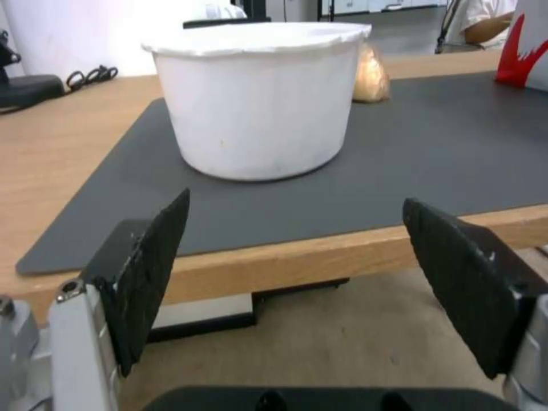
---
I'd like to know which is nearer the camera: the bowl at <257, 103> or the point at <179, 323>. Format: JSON {"estimate": "bowl at <257, 103>"}
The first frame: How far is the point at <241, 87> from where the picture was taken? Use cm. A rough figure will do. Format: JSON {"estimate_cm": 21}
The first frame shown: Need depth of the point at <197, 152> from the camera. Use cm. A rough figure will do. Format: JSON {"estimate_cm": 26}
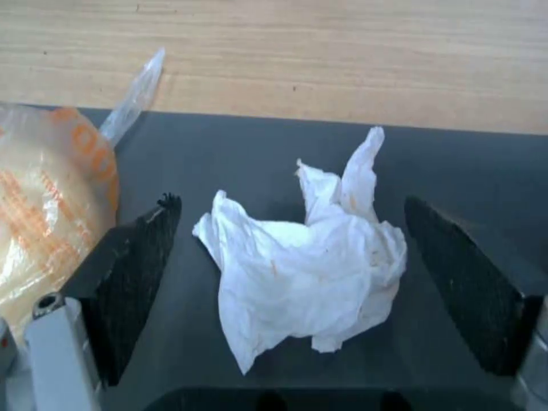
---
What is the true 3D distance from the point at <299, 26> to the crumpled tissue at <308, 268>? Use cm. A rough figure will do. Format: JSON {"estimate_cm": 23}
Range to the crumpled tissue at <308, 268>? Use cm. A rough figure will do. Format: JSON {"estimate_cm": 12}
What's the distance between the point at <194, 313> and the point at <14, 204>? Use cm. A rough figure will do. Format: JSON {"estimate_cm": 7}
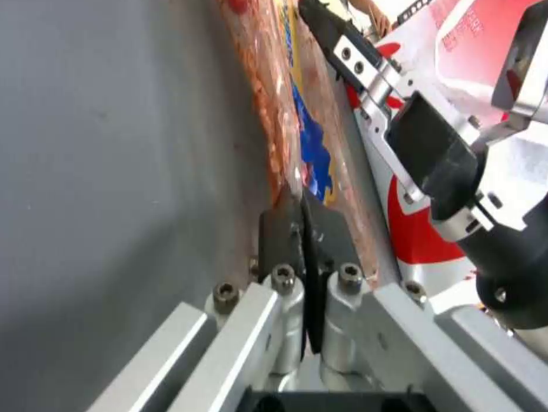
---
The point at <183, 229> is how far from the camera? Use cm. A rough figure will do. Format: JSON {"estimate_cm": 11}
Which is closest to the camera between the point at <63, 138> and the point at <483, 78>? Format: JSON {"estimate": "point at <63, 138>"}
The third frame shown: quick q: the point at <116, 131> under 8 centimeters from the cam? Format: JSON {"estimate": false}
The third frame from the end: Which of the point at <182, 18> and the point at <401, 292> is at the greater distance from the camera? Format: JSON {"estimate": "point at <401, 292>"}
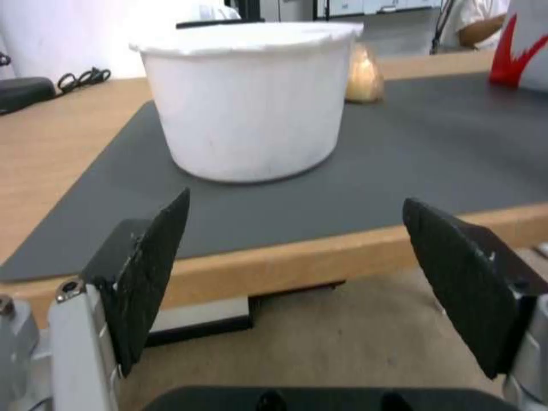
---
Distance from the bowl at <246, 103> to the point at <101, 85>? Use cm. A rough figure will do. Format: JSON {"estimate_cm": 63}
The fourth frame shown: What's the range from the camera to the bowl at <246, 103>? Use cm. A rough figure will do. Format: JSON {"estimate_cm": 21}
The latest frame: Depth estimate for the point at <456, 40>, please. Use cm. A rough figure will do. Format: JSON {"estimate_cm": 193}
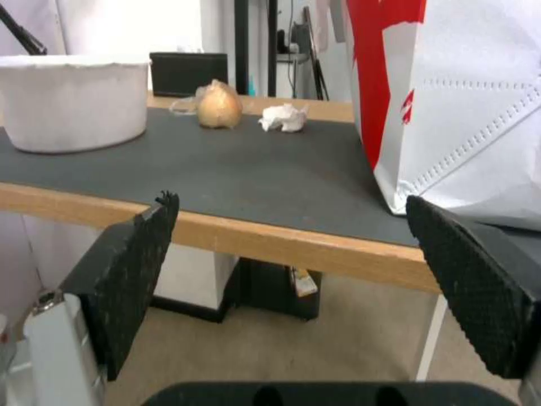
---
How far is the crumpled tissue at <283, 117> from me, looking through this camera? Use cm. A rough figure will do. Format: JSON {"estimate_cm": 52}
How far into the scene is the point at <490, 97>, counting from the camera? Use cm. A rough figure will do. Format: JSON {"estimate_cm": 23}
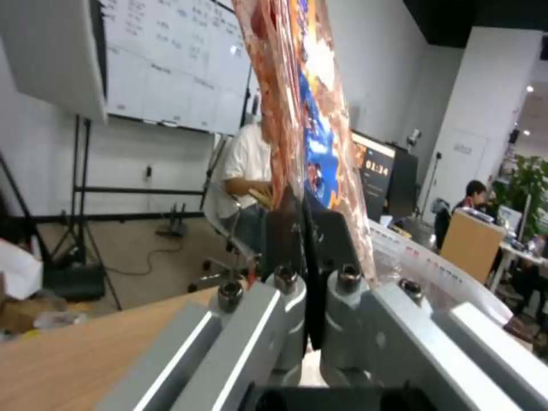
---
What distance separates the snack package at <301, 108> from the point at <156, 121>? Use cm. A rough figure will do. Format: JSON {"estimate_cm": 287}
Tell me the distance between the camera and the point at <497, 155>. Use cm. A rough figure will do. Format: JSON {"estimate_cm": 478}
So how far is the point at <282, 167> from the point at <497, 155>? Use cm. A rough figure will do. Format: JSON {"estimate_cm": 609}
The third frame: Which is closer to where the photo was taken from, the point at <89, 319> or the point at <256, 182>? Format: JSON {"estimate": "point at <89, 319>"}
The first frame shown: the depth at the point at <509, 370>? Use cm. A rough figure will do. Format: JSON {"estimate_cm": 8}
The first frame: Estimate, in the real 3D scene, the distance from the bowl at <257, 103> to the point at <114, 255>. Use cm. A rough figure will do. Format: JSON {"estimate_cm": 15}
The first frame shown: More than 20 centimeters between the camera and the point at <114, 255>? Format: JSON {"estimate": false}
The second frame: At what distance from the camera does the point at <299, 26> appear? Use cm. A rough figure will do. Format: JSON {"estimate_cm": 28}
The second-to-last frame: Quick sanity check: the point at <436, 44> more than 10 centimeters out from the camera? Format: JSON {"estimate": true}
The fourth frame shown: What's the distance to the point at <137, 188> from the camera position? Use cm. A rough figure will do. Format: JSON {"estimate_cm": 26}
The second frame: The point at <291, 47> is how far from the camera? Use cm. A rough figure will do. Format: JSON {"estimate_cm": 26}
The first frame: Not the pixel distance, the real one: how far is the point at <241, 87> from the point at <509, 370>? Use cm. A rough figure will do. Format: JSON {"estimate_cm": 19}
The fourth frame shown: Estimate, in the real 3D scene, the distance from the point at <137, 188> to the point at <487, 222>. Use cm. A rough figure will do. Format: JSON {"estimate_cm": 29}
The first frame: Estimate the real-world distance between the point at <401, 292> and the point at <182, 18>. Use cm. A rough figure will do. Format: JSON {"estimate_cm": 117}
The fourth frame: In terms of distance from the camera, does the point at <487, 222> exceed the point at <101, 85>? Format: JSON {"estimate": false}
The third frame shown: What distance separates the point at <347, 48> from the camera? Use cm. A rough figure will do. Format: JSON {"estimate_cm": 18}
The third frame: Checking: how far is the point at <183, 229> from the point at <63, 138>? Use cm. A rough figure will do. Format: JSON {"estimate_cm": 4}
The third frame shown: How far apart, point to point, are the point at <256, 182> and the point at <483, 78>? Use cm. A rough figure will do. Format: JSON {"estimate_cm": 27}
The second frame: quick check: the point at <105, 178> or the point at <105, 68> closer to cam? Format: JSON {"estimate": "point at <105, 178>"}
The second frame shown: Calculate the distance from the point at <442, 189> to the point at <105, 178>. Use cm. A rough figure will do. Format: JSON {"estimate_cm": 19}
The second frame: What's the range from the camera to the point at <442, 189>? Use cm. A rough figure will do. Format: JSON {"estimate_cm": 18}
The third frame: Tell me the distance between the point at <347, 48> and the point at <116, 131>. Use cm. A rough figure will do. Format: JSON {"estimate_cm": 14}
